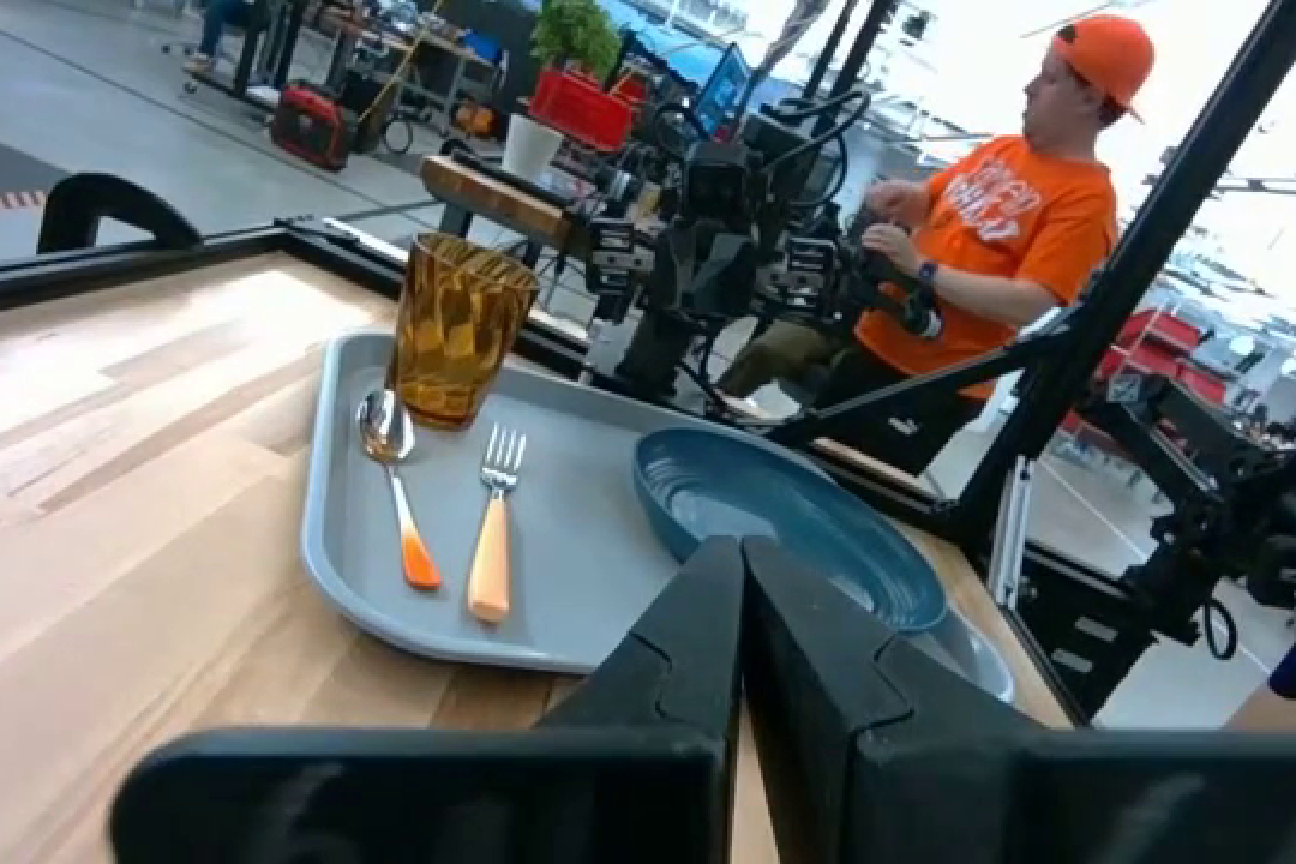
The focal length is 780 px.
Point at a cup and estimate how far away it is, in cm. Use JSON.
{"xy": [469, 289], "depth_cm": 50.8}
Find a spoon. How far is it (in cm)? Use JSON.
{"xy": [385, 421], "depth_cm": 49.2}
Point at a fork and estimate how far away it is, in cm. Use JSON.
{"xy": [507, 442], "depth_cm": 57.1}
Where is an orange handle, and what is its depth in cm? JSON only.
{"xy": [490, 560], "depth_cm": 40.9}
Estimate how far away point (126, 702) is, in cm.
27.0
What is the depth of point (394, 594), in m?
0.37
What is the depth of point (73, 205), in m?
0.57
